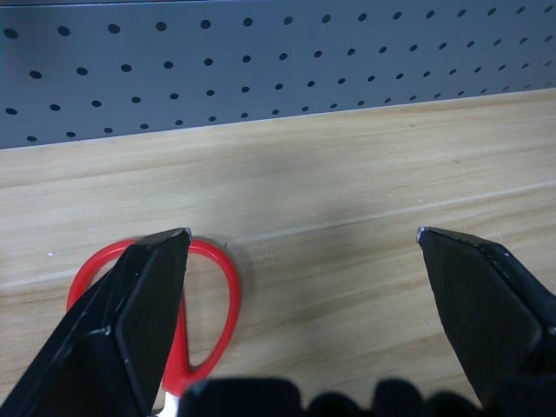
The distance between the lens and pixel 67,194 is 8.6 inches.
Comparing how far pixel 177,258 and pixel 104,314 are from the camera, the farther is pixel 177,258.
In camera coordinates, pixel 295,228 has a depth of 8.7 inches.
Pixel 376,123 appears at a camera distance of 11.0 inches.
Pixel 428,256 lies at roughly 4.0 inches from the camera.
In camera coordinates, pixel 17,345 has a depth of 6.8 inches.
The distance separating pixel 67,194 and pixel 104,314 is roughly 7.5 inches.
